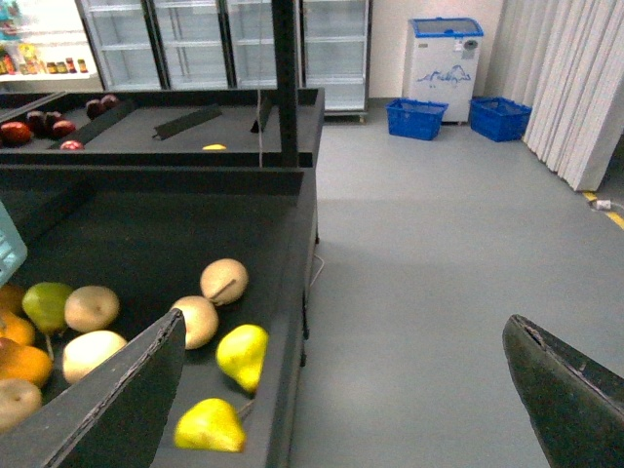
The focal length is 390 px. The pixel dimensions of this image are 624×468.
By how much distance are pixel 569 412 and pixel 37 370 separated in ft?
2.07

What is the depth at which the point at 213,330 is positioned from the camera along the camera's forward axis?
23.17 inches

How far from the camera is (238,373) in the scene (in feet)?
1.67

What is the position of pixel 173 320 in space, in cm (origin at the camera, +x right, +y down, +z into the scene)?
(-3.3, 1.9, 9.1)

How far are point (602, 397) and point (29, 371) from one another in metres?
0.64

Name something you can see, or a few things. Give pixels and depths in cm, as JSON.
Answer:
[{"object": "green avocado", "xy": [44, 305], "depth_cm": 59.3}]

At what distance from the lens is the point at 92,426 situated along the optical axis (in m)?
0.06

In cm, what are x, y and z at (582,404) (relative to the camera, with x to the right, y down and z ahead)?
(5.2, 3.2, 7.4)

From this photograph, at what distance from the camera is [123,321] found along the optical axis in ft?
2.07

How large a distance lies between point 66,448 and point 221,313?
0.60 meters

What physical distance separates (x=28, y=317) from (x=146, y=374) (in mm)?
689

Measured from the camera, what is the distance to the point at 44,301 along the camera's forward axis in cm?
59.5

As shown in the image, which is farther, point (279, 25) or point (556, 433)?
point (279, 25)

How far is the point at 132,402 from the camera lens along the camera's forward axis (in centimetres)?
7.5

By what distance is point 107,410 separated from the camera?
0.07 m

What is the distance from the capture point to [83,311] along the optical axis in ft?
1.92
